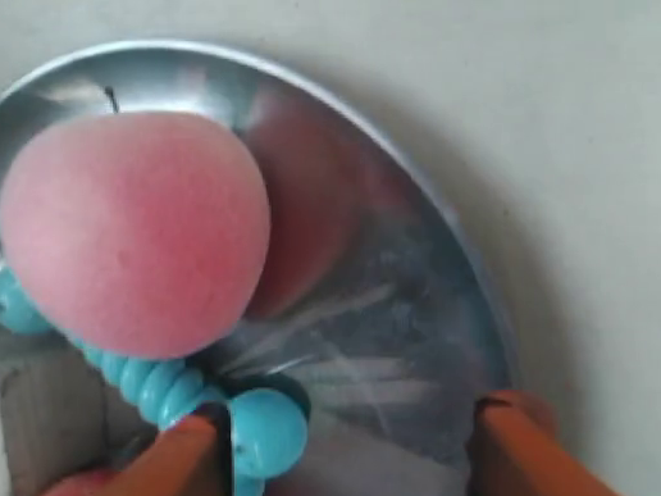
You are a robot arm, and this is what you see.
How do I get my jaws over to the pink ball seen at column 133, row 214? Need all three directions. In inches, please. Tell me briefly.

Travel 2.2 inches left, 1.2 inches up and 2.3 inches forward.

